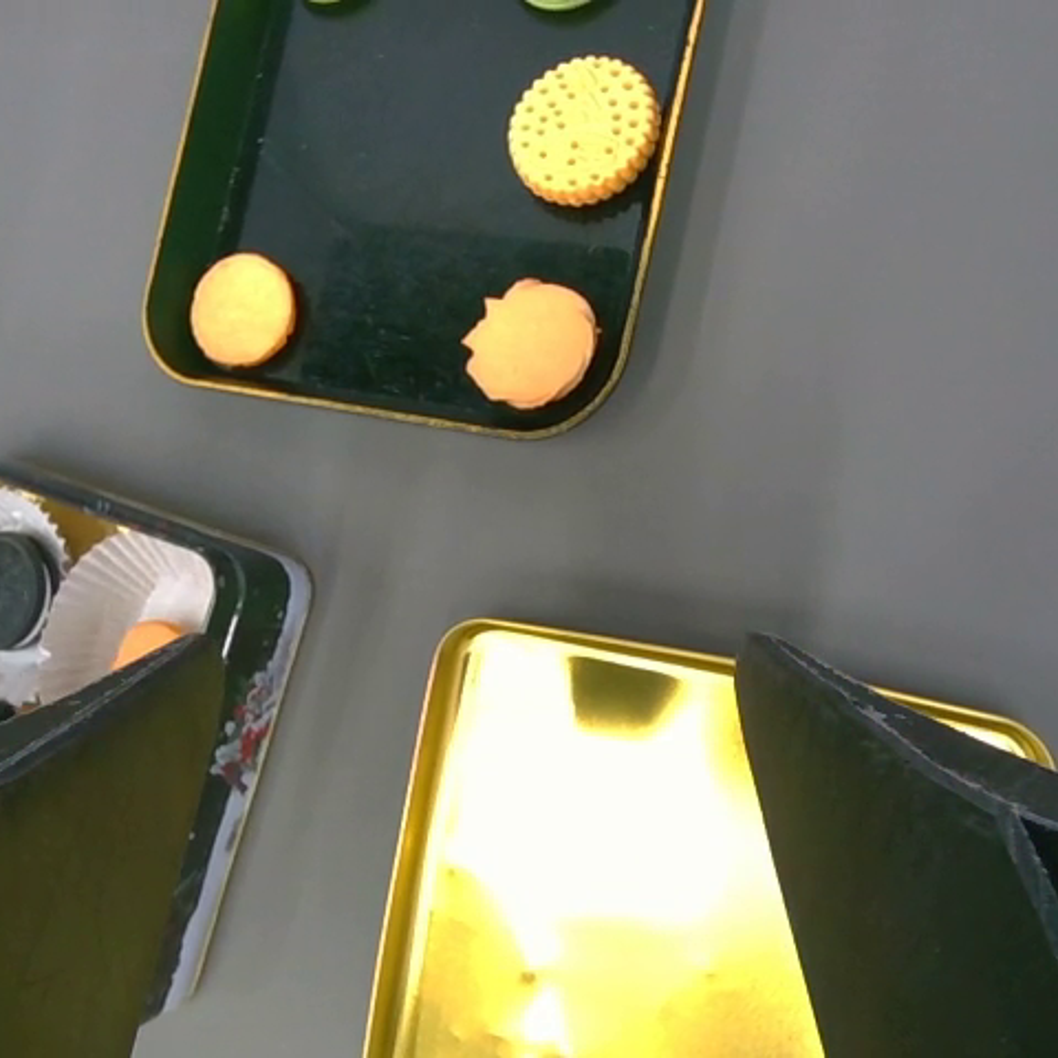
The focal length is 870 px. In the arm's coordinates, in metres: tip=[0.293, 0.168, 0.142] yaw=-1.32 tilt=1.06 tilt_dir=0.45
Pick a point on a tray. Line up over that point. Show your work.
Tray: at (583, 909)
Where the gripper would land: (616, 661)
Offset right in the image ≈ -0.012 m
Offset up in the image ≈ -0.076 m
Image right, in the arm's axes = (cos(yaw), sin(yaw)) = (cos(-1.32), sin(-1.32)) = (0.248, -0.969)
Image up, in the arm's axes = (-sin(yaw), cos(yaw)) = (0.969, 0.248)
Move = offset right × image right + offset up × image up = -0.012 × (0.248, -0.969) + (-0.076) × (0.969, 0.248) = (-0.077, -0.007) m
Goal = tip + move = (0.293, 0.168) + (-0.077, -0.007) = (0.216, 0.161) m
Length of the move = √((-0.077)² + (-0.007)²) = 0.077 m
Lined up before the move (within 0.02 m)? 0.077 ≥ 0.02, so no
